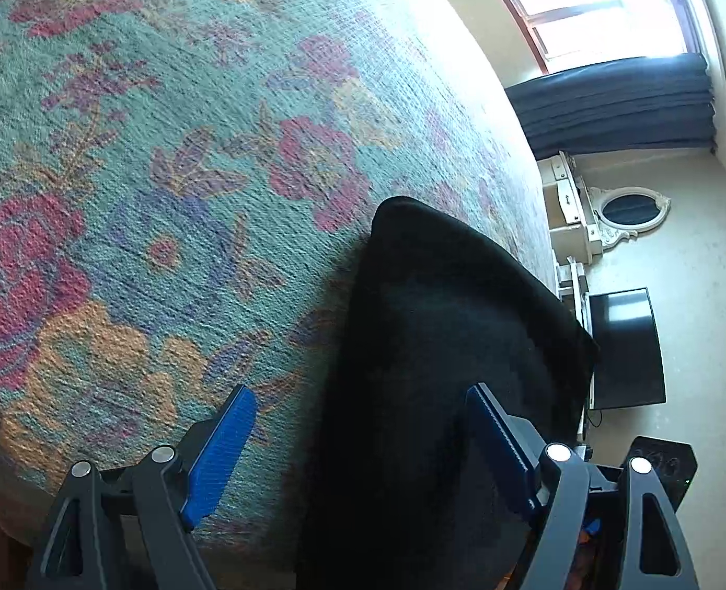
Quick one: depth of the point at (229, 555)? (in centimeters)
Roughly 9.7 centimeters
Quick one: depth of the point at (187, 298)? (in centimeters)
Roughly 11.1 centimeters
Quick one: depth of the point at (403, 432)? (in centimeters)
Roughly 12.7 centimeters
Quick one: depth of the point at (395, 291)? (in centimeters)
Roughly 16.1 centimeters
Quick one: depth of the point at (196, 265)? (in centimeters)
Roughly 11.6 centimeters
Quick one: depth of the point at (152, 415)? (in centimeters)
Roughly 9.1 centimeters
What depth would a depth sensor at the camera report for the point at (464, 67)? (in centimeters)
Roughly 59.2 centimeters
